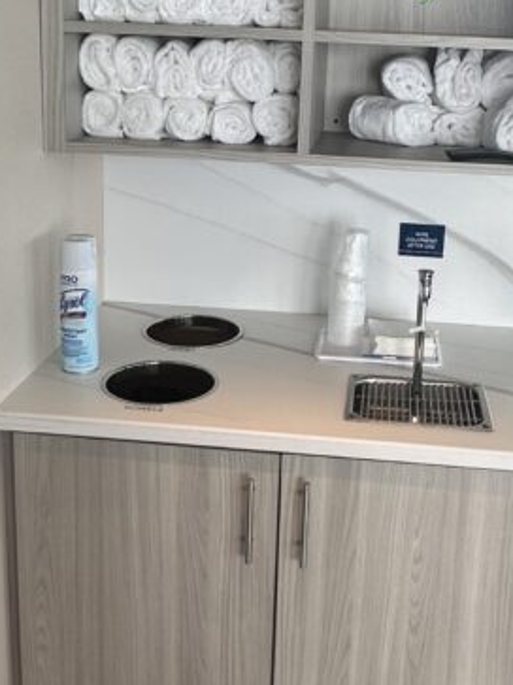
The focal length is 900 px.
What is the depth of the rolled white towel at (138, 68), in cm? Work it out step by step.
Edges: (134, 36), (134, 92)
True span ≈ 11.5 cm
Span in pixels = 92 − 36 = 56 px
Distance from the camera = focal length × true span ÷ span in pixels = 900 × 11.5 ÷ 56 = 184.8 cm
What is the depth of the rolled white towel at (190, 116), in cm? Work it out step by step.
Edges: (187, 96), (187, 143)
True span ≈ 9.6 cm
Span in pixels = 143 − 96 = 47 px
Distance from the camera = focal length × true span ÷ span in pixels = 900 × 9.6 ÷ 47 = 183.8 cm
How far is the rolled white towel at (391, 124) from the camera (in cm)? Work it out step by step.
Edges: (347, 115), (435, 127)
True span ≈ 18.8 cm
Span in pixels = √((435 − 347)² + (127 − 115)²) = 89 px
Distance from the camera = focal length × true span ÷ span in pixels = 900 × 18.8 ÷ 89 = 190.1 cm
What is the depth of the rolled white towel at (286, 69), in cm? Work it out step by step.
Edges: (284, 43), (284, 94)
True span ≈ 10.5 cm
Span in pixels = 94 − 43 = 51 px
Distance from the camera = focal length × true span ÷ span in pixels = 900 × 10.5 ÷ 51 = 185.3 cm
